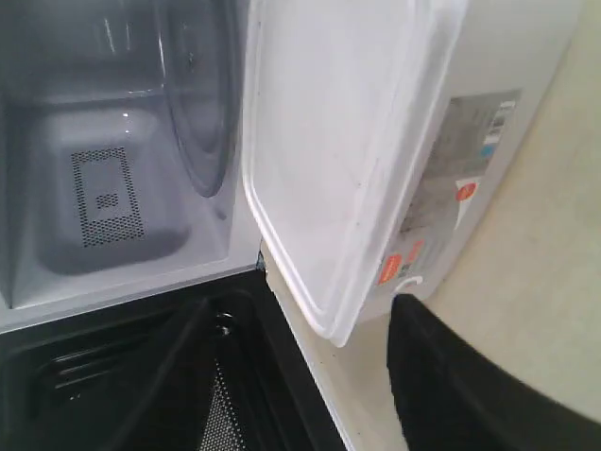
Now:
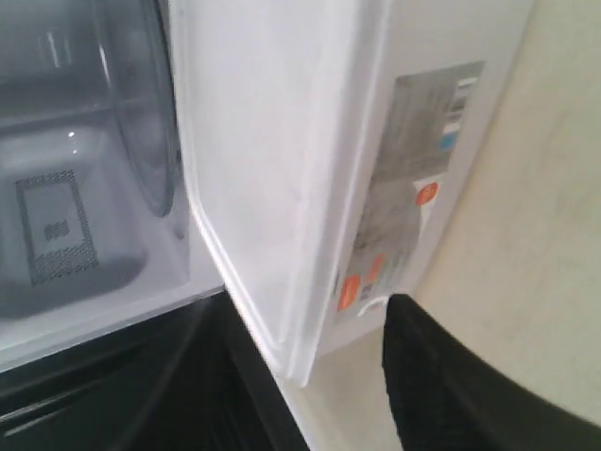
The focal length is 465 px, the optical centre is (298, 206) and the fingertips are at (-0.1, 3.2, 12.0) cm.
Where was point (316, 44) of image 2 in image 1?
[388, 66]
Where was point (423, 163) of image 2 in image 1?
[465, 166]
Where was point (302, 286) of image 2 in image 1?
[352, 262]
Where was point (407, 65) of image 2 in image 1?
[462, 89]
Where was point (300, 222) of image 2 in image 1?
[356, 207]
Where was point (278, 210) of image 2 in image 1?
[335, 196]
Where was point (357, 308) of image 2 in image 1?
[395, 284]
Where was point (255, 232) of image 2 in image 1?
[309, 213]
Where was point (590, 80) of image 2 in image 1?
out of view
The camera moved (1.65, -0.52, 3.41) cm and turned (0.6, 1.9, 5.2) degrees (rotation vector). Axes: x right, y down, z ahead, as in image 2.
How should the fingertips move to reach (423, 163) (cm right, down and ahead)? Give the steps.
Match in image 1: (465, 166)
Lens distortion: small, but the parallax is too slight for a reliable depth
Depth ≈ 14.1 cm
Right of the camera = (x - centre x) * depth / focal length = (423 - 298) * 14.1 / 465 = 3.8 cm
Down from the camera = (y - centre y) * depth / focal length = (163 - 206) * 14.1 / 465 = -1.3 cm
From the fingertips = (right, down, depth) - fingertips = (3.8, -1.3, 14.1) - (-0.1, 3.2, 12.0) = (3.9, -4.5, 2.1) cm
Between the fingers? no
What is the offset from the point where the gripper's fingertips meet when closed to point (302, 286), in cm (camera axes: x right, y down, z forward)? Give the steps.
Match in image 1: (352, 262)
Lens distortion: small
Corrected for the turn = (352, 262) rotated by (-0.6, -1.9, -5.2) degrees = (342, 262)
Shift in x = 342 - 302 = 40 px
Pixels from centre = 342 - 298 = 44 px
Depth = (focal length * move right - pixels from centre * move ahead) / shift = (465 * 1.65 - 44 * 3.41) / 40 = (767.25 - 150.04) / 40 = 617.21 / 40 = 15.4 cm
Right of the camera = (x - centre x) * depth / focal length = (302 - 298) * 15.4 / 465 = 0.1 cm
Down from the camera = (y - centre y) * depth / focal length = (286 - 206) * 15.4 / 465 = 2.6 cm
From the fingertips = (right, down, depth) - fingertips = (0.1, 2.6, 15.4) - (-0.1, 3.2, 12.0) = (0.2, -0.6, 3.4) cm
Between the fingers? no
